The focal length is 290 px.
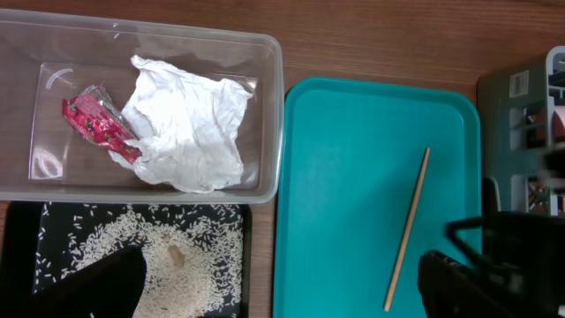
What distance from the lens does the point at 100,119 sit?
1.128ft

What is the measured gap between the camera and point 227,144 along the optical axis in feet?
1.26

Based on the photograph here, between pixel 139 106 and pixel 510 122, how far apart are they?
50.9cm

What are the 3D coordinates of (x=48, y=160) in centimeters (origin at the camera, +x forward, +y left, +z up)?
(36.1, 30.0, -0.1)

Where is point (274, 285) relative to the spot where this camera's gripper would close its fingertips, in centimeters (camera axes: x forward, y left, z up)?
(28.2, 1.2, -13.2)

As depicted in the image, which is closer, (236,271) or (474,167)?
(236,271)

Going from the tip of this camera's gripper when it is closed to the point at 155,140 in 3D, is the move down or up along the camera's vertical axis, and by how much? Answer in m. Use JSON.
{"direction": "up", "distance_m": 0.059}

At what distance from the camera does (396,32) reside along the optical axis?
455 mm

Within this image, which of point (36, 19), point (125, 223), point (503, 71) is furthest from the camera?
point (503, 71)

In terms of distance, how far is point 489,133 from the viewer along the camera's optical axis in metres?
0.44

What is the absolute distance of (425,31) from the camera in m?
0.46

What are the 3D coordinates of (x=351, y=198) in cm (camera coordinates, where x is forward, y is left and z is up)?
(41.3, -9.7, -5.5)

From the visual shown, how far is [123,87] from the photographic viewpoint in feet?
1.26

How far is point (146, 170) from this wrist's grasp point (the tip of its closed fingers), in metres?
0.27

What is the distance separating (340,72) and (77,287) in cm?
42.3

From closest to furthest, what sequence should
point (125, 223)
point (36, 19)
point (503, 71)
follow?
1. point (36, 19)
2. point (125, 223)
3. point (503, 71)

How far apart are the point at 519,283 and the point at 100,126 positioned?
44.8 cm

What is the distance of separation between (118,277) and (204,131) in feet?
1.03

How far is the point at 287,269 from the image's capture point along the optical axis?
1.275ft

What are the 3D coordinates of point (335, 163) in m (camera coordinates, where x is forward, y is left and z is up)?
(0.416, -0.075, -0.006)

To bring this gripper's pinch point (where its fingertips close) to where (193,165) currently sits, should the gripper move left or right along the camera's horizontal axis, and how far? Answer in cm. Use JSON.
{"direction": "left", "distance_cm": 11.5}

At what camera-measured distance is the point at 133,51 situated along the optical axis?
0.35 meters

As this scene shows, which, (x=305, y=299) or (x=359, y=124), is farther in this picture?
(x=359, y=124)

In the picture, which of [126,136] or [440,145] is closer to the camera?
[126,136]

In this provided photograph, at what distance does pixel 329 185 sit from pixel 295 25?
0.24m

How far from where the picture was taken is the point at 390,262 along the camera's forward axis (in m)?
0.41

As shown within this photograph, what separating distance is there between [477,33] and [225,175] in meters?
0.48
